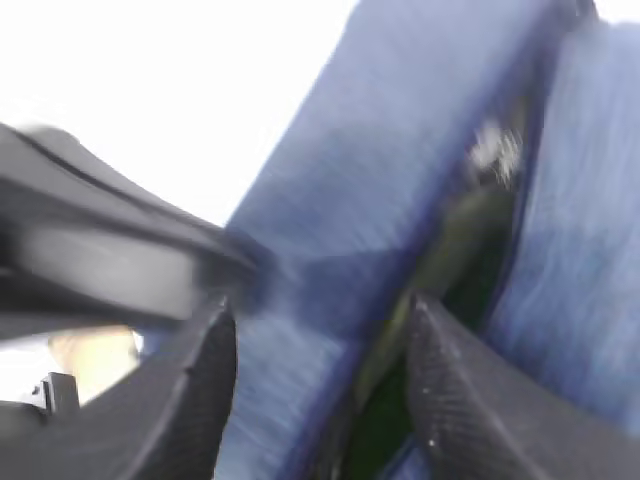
Q1. the spot at pixel (494, 381) or the spot at pixel (243, 19) nearer to camera
A: the spot at pixel (243, 19)
B: the spot at pixel (494, 381)
A1. B

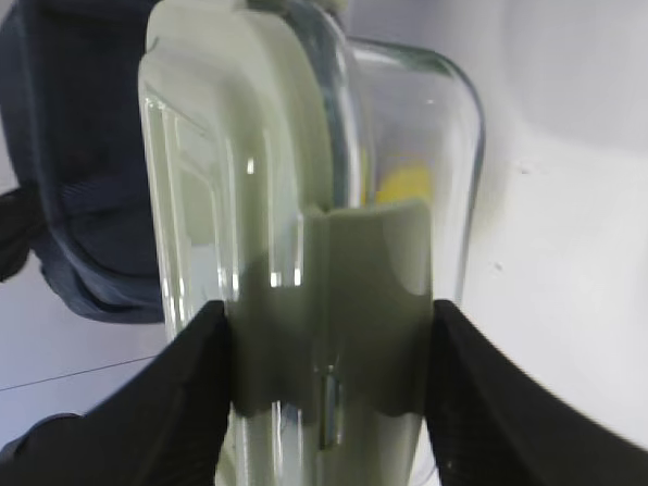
Q2. the spot at pixel (333, 226) or the spot at pixel (368, 465) nearer to camera
A: the spot at pixel (368, 465)
B: the spot at pixel (333, 226)
A2. B

